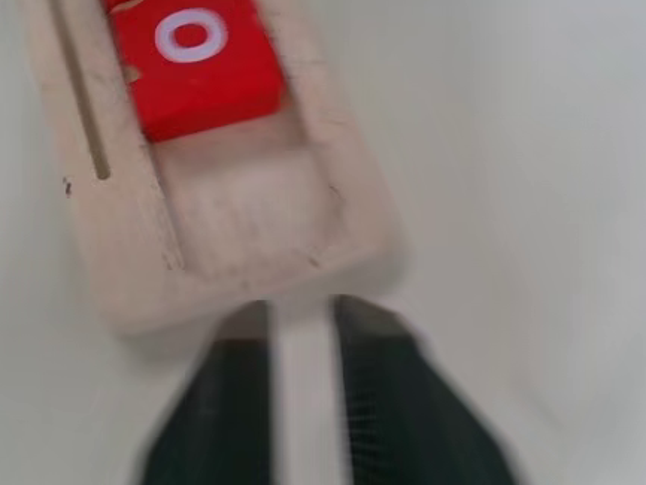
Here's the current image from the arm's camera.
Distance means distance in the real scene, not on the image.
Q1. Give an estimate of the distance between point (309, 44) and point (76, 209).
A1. roughly 6.2 cm

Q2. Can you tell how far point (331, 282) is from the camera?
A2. roughly 12.0 cm

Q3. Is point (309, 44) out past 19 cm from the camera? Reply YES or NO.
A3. NO

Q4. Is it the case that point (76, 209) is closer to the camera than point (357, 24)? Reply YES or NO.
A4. YES

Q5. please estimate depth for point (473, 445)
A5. roughly 6.8 cm

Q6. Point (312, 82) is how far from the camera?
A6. roughly 12.8 cm

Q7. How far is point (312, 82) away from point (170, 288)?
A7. roughly 5.4 cm

